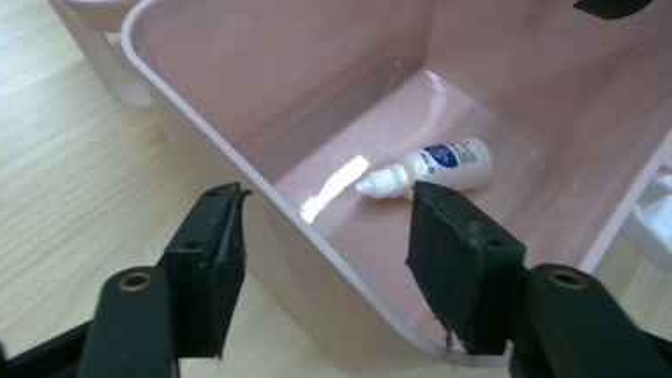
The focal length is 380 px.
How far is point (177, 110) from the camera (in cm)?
10.7
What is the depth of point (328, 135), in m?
0.266
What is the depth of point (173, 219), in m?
0.231
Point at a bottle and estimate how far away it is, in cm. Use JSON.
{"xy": [452, 165], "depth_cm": 22.7}
